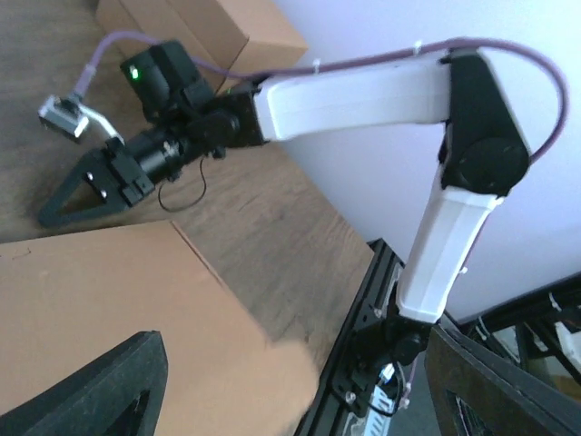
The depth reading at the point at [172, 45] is 36.9 cm.
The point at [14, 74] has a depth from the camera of 43.4 cm.
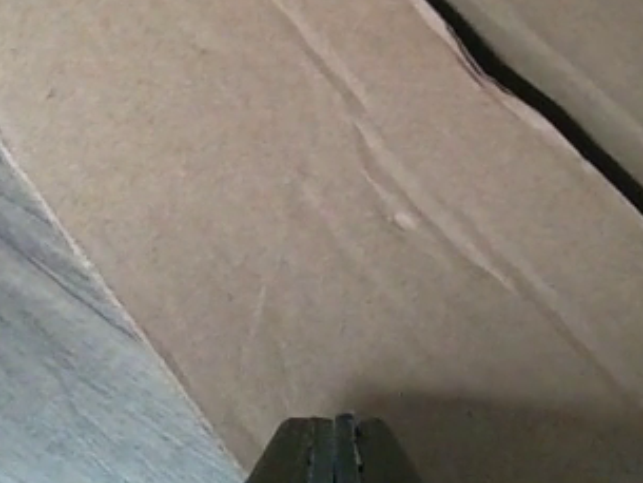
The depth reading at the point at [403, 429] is 10.0 cm.
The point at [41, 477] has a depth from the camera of 28.1 cm.
